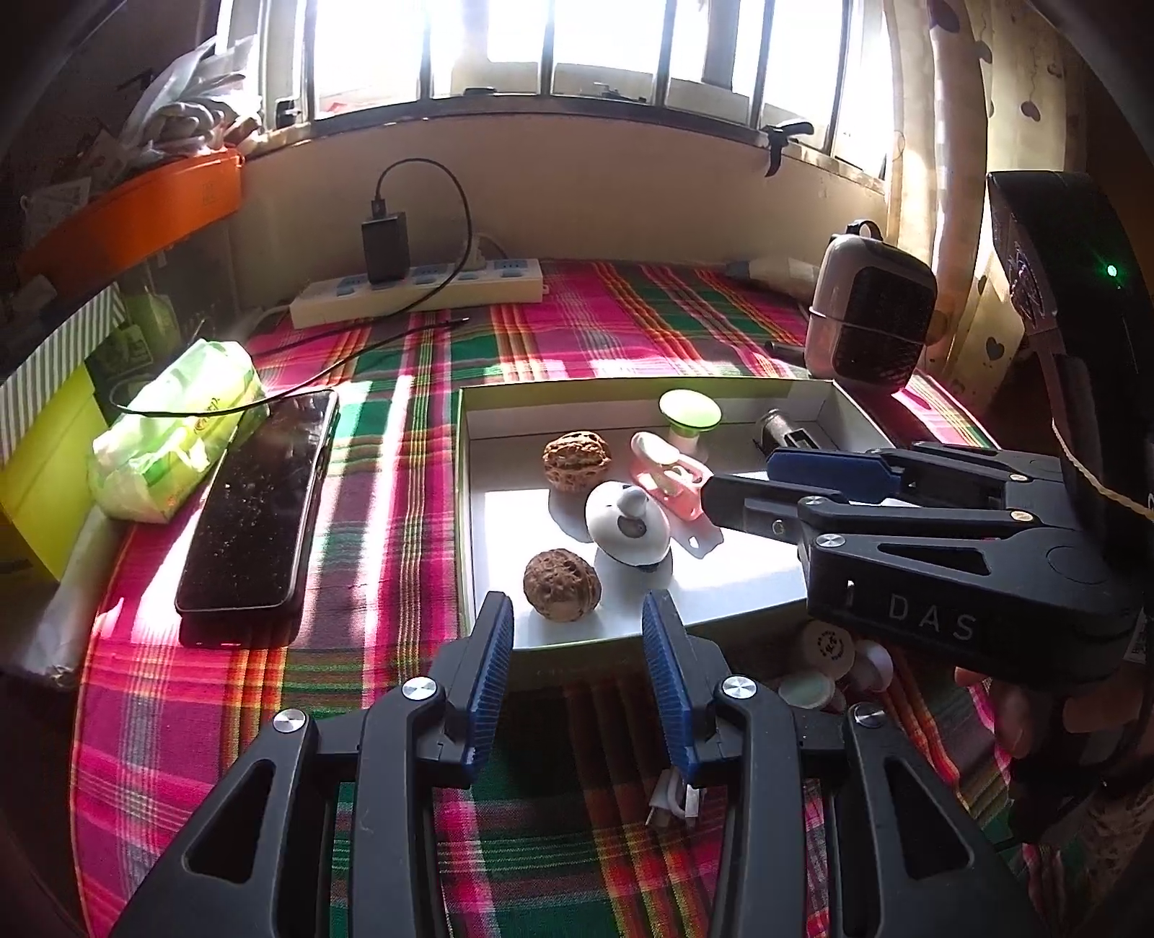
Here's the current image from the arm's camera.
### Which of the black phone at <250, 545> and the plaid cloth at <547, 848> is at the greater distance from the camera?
black phone

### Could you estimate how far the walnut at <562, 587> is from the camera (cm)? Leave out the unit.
15.5

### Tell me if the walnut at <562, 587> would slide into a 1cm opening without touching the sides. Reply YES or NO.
NO.

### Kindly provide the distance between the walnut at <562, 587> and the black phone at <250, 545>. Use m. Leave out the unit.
0.153

